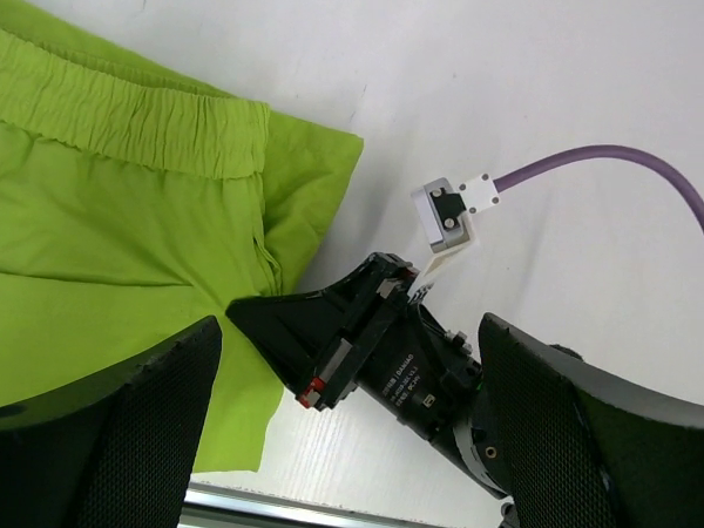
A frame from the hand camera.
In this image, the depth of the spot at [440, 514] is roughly 38.7 centimetres.
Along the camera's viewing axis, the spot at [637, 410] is 7.0 centimetres out.
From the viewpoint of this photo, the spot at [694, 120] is 49.7 centimetres away.
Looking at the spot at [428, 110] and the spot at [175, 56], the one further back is the spot at [428, 110].
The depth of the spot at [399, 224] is 37.4 centimetres.
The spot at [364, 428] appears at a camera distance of 36.3 centimetres.
